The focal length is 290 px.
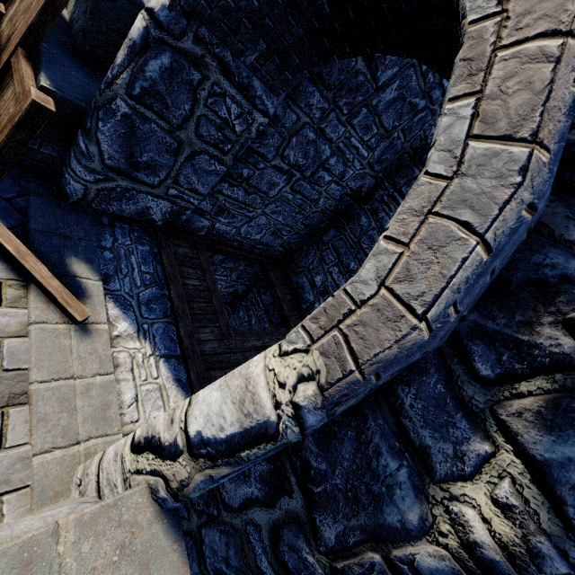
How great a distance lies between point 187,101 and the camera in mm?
2910

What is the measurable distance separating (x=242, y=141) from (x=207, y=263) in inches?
78.0

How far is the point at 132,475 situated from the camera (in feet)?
5.58

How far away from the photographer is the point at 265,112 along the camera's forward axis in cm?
332

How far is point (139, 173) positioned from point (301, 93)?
2.15m

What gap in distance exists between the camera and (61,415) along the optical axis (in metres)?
2.30

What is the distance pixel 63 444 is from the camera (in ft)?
7.27

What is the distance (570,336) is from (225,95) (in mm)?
3379

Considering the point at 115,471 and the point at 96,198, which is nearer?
the point at 115,471

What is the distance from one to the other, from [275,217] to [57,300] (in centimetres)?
355

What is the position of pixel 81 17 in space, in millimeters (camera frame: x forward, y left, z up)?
(3230, 2317, 3034)

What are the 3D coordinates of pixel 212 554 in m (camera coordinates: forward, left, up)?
(1.67, 0.43, -1.55)

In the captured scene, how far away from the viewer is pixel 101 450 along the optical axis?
236cm

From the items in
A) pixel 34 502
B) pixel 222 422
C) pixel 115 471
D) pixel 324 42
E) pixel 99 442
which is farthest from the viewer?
pixel 324 42

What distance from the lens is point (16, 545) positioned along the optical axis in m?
1.17

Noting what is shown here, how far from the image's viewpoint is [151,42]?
2432mm

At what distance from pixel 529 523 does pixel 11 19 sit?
18.1 feet

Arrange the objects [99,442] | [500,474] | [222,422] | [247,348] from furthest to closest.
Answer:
1. [247,348]
2. [99,442]
3. [222,422]
4. [500,474]

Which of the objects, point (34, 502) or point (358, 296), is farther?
point (34, 502)

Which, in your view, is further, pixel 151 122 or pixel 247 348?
pixel 247 348

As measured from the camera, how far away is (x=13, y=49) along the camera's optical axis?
2744mm

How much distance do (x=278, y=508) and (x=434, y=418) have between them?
92cm

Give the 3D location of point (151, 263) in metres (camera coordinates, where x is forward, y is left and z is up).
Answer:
(3.92, 1.85, 0.32)
